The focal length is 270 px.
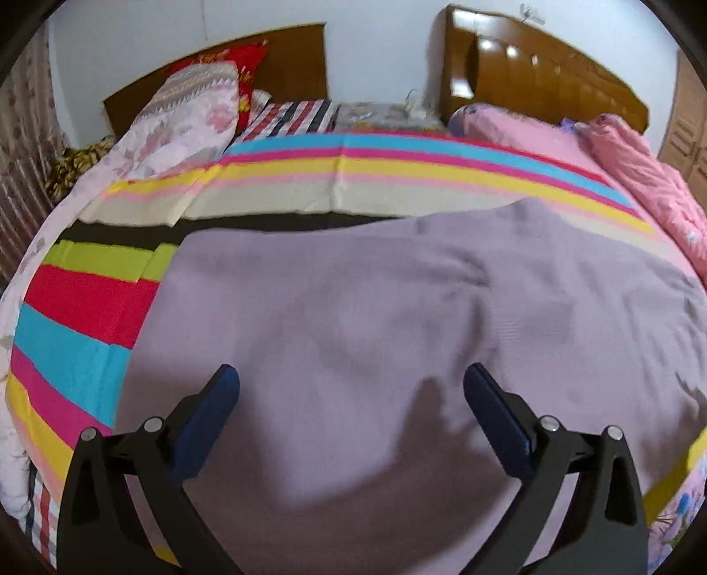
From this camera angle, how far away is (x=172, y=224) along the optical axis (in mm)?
259

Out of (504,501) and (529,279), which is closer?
(504,501)

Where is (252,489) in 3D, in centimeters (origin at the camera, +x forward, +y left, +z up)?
(9.5, 4.6, -9.0)

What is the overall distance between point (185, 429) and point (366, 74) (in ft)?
5.223

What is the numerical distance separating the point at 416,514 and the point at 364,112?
1399mm

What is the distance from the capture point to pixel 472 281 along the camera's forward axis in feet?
0.490

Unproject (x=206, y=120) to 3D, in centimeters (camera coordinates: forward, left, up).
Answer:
(75.5, 54.0, 62.7)

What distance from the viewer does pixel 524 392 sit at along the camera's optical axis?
115mm

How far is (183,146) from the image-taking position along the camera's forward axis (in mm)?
698

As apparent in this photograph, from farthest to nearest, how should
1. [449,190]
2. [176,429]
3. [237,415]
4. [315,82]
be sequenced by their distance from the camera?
[315,82] → [449,190] → [237,415] → [176,429]

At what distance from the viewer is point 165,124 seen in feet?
2.606

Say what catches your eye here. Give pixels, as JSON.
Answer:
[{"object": "wooden headboard", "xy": [544, 67]}, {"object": "lilac pants", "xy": [380, 319]}, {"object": "pink quilt", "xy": [641, 168]}, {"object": "striped bedspread", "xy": [89, 310]}]

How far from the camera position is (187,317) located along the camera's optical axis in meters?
0.156

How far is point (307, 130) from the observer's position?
0.917m

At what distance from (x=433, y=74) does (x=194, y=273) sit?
1579 millimetres

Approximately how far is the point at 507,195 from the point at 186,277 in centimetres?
36.3

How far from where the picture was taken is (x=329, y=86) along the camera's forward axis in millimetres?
1166
